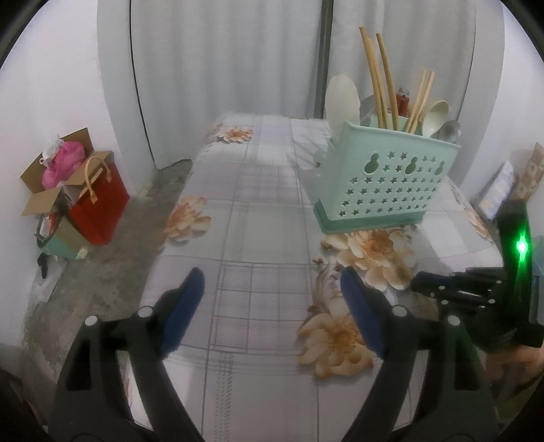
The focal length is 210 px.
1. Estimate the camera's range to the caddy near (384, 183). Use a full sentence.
The camera is separated from the caddy near (384, 183) by 0.215 meters.
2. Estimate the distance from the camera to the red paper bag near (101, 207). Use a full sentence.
In this image, the depth of the red paper bag near (101, 207) is roughly 0.746 meters.
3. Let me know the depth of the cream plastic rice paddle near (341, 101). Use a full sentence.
The camera's distance to the cream plastic rice paddle near (341, 101) comes out to 0.163 meters.
